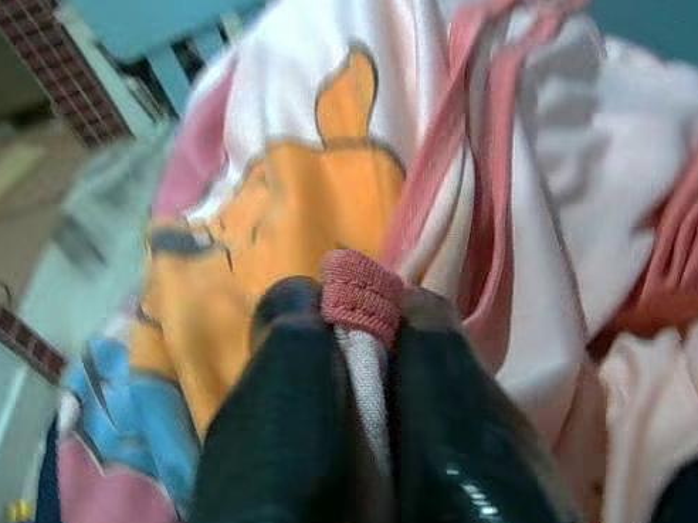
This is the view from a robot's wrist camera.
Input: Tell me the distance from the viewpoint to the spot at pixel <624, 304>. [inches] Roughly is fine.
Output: About 7 in
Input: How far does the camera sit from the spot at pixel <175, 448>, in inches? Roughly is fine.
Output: About 6 in
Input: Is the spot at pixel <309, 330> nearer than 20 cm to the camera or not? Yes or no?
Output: Yes
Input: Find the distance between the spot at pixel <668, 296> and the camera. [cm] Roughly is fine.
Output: About 16 cm
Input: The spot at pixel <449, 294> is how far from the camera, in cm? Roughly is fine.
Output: About 15 cm
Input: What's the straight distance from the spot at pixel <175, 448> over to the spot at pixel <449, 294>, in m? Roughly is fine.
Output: About 0.08 m
